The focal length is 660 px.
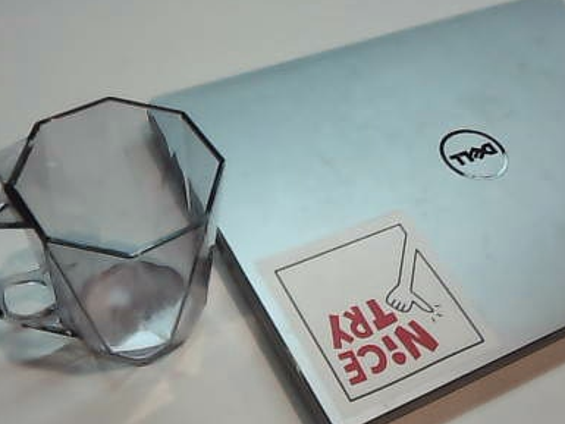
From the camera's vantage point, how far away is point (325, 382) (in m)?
0.30

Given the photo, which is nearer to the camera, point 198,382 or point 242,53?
point 198,382

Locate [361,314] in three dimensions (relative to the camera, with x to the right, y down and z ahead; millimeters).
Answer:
(39, 50, 322)

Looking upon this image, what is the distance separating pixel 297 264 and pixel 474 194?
116 millimetres

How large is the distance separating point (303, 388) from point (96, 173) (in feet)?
0.44

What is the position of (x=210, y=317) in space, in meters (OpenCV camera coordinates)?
(-0.037, 0.054, 0.334)

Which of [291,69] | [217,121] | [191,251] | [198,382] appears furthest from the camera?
[291,69]

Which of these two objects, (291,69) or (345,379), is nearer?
(345,379)

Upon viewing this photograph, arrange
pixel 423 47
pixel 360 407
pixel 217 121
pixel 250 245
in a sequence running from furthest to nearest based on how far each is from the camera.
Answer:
pixel 423 47
pixel 217 121
pixel 250 245
pixel 360 407

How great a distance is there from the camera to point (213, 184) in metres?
0.26

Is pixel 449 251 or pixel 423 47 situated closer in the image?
pixel 449 251

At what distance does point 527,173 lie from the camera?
0.40 metres

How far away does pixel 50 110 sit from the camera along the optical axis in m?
0.41

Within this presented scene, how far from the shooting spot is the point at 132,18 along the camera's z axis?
0.48 m

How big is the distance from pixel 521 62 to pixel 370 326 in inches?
9.46

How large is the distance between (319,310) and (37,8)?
305mm

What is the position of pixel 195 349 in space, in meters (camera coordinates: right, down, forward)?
(-0.043, 0.068, 0.322)

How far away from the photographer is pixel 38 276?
32.8 cm

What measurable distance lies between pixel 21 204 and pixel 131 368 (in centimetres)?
10.8

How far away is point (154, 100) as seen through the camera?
39.6cm

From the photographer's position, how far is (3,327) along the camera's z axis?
1.041 feet

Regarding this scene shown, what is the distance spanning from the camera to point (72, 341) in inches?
12.50

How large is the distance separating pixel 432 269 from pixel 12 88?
0.28m
